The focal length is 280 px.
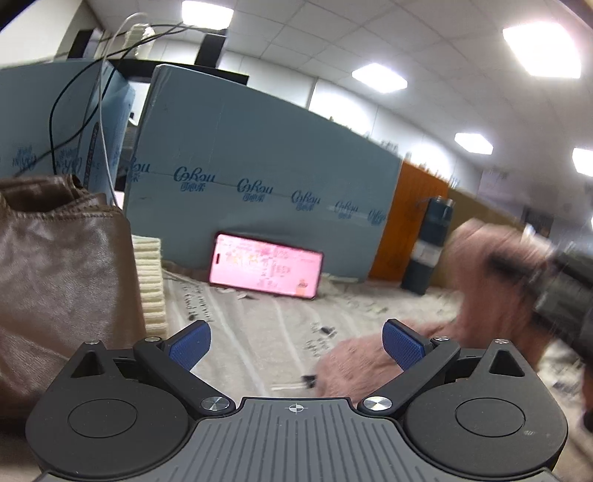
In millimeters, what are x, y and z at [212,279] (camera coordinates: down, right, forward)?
(37, -116, 356)

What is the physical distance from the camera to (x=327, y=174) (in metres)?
0.428

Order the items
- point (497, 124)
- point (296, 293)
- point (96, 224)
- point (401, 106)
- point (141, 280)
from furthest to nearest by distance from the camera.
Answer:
point (401, 106), point (497, 124), point (296, 293), point (141, 280), point (96, 224)

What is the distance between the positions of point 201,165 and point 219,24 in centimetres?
332.1

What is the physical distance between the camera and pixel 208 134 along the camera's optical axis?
12.31 inches

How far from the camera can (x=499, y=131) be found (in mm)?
3038

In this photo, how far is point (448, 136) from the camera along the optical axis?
426.2 centimetres

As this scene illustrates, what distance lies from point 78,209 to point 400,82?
12.678ft

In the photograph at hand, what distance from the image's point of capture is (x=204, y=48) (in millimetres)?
321

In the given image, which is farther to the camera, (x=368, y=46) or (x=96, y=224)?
(x=368, y=46)

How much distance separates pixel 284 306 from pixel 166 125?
0.890 ft

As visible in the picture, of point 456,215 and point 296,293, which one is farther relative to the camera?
point 456,215

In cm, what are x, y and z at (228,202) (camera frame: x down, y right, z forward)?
(-6.5, -9.6, 35.9)

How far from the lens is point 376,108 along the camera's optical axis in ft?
13.313

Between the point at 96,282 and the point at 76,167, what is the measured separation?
0.663ft

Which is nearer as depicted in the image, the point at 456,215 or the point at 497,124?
the point at 456,215

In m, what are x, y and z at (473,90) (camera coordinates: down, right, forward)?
(-1.919, 2.063, 2.400)

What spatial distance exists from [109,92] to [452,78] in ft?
11.229

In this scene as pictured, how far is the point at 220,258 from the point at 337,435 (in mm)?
332

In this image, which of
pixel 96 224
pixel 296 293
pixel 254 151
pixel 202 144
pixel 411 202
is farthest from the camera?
pixel 411 202

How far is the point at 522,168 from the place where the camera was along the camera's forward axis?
3.829 meters

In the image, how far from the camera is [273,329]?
0.938 ft

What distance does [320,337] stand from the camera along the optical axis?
29.8cm
